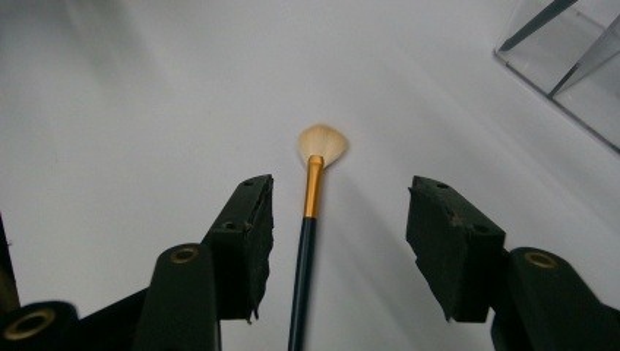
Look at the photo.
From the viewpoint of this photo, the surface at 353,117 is 18.7 centimetres away.
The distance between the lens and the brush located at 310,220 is 16.3 centimetres.
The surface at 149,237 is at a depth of 18.4 centimetres.
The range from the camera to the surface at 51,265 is 19.0 centimetres.
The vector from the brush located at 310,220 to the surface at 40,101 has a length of 23.7 centimetres.
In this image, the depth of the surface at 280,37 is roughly 22.0 centimetres.
